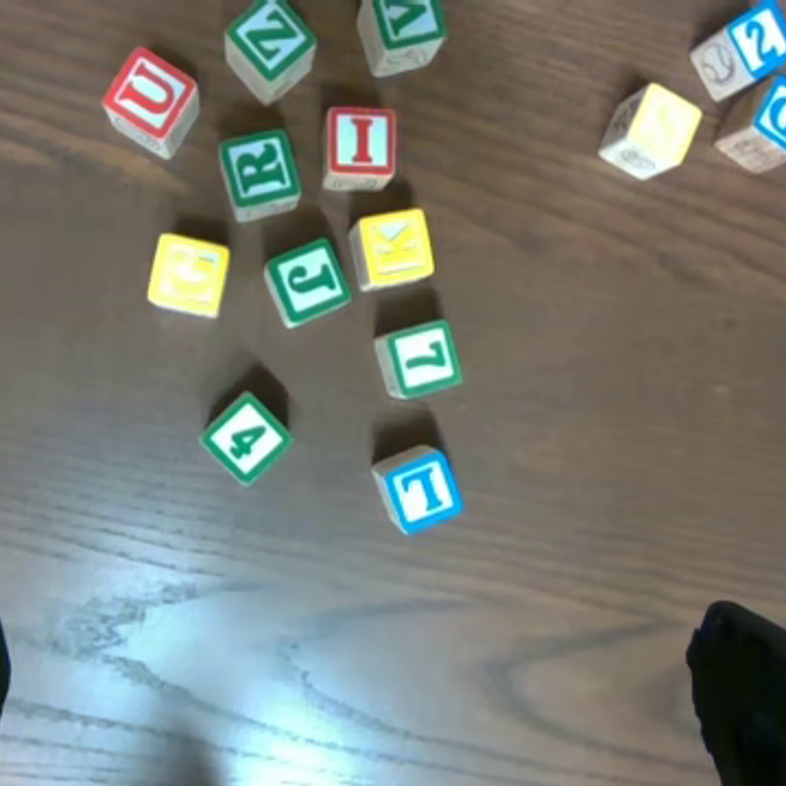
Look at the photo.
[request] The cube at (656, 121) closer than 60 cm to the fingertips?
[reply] Yes
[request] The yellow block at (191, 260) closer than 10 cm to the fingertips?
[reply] No
